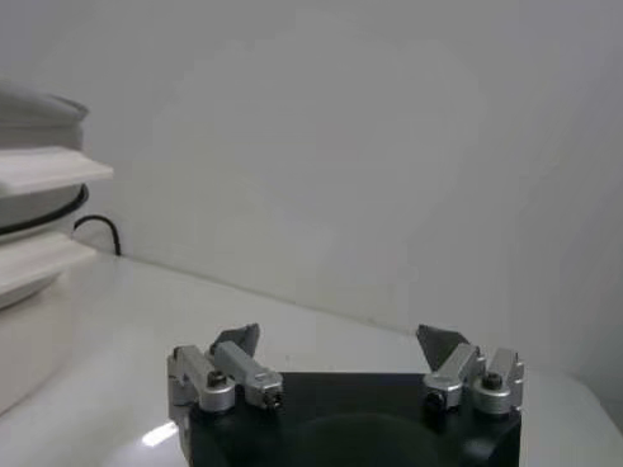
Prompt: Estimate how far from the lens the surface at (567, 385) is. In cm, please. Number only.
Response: 49

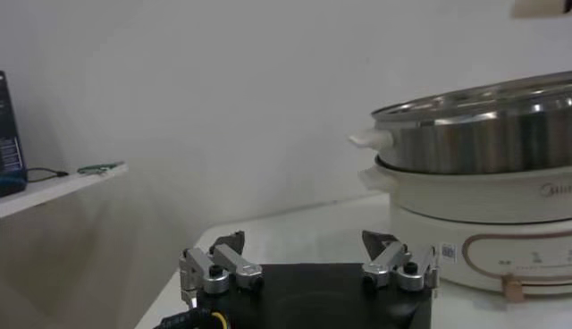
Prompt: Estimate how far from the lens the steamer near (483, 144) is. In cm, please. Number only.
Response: 30

